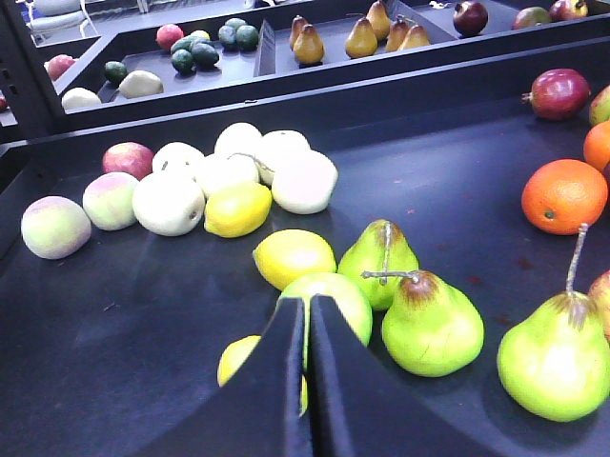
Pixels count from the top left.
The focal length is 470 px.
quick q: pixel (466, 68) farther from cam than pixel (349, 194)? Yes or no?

yes

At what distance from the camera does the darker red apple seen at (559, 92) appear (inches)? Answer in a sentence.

In camera coordinates, the darker red apple seen at (559, 92) has a depth of 27.1 inches.

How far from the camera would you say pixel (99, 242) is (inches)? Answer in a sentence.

The depth of pixel (99, 242) is 24.7 inches.

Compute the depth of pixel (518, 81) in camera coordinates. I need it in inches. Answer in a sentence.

From the lens, pixel (518, 81) is about 32.0 inches away.

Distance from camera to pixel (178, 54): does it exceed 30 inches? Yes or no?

yes

